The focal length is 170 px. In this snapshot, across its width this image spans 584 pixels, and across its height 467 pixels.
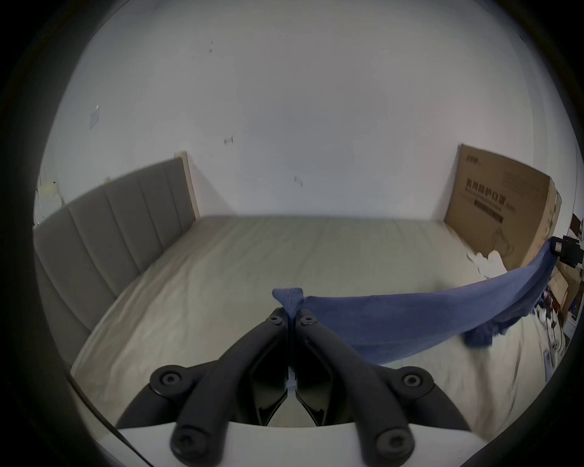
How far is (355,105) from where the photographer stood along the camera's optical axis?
0.594 metres

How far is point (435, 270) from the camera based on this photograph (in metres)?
0.456

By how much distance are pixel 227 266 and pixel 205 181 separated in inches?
22.27

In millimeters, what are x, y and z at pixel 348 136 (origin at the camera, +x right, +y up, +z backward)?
(253, 442, -670)

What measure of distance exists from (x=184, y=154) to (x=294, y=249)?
0.772 m

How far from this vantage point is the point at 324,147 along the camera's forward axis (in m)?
0.712

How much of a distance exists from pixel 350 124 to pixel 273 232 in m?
0.595

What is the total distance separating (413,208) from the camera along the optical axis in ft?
2.620

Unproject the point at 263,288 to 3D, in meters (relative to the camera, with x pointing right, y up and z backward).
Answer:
(-0.079, -0.146, -0.448)

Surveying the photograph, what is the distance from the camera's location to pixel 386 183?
0.757 metres

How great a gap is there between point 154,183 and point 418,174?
1252 mm

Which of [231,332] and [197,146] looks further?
[197,146]

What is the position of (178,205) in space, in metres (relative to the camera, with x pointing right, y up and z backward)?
(-0.561, 0.143, -0.723)

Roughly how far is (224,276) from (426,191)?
104.2cm

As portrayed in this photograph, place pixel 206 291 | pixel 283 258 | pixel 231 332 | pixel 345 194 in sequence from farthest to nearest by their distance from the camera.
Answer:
pixel 345 194 → pixel 283 258 → pixel 206 291 → pixel 231 332

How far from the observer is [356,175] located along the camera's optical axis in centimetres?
75.9

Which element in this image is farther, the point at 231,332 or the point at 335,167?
the point at 335,167

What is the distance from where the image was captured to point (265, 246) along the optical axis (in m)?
0.627

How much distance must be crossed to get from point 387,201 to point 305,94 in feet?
2.149

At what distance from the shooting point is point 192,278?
0.471m

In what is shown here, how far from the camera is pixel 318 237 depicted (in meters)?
0.666

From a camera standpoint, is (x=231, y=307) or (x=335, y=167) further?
(x=335, y=167)

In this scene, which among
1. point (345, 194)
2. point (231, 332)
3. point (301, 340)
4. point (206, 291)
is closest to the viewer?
point (301, 340)
